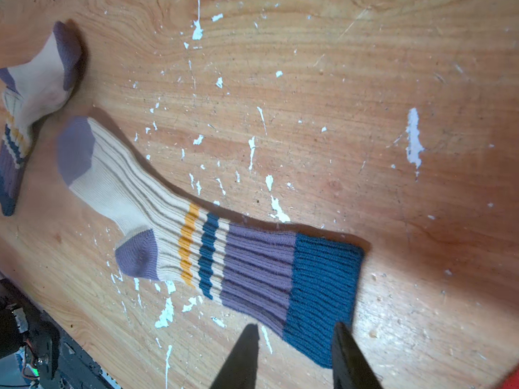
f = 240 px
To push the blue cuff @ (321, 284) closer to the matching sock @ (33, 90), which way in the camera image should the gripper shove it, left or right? left
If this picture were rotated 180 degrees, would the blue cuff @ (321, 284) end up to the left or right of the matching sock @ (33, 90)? left
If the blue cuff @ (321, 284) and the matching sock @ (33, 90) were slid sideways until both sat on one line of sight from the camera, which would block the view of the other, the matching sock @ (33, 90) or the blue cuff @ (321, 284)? the blue cuff
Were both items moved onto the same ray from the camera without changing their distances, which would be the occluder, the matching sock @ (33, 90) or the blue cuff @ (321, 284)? the blue cuff
